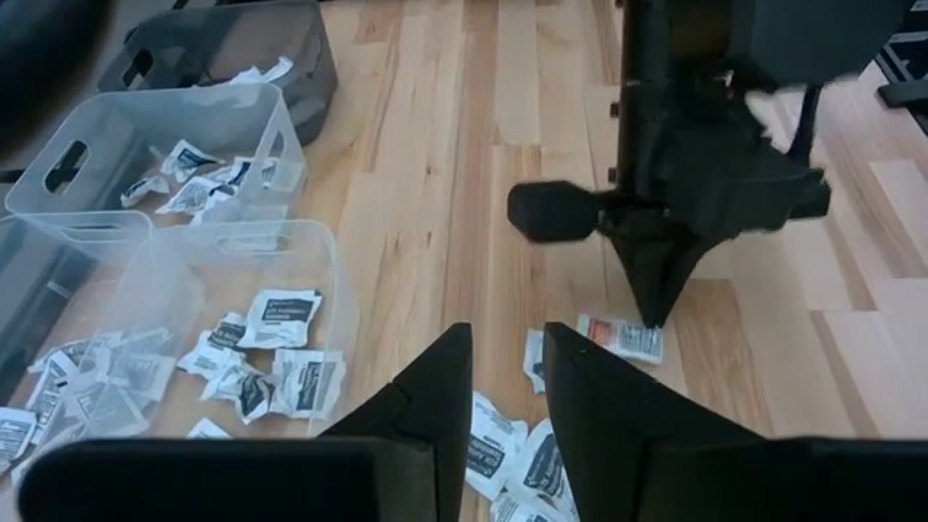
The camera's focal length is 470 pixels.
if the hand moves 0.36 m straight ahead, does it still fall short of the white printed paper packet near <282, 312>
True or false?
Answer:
False
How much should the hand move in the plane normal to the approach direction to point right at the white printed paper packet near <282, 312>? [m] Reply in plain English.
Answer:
Move the gripper 0.152 m to the left and 0.100 m down.
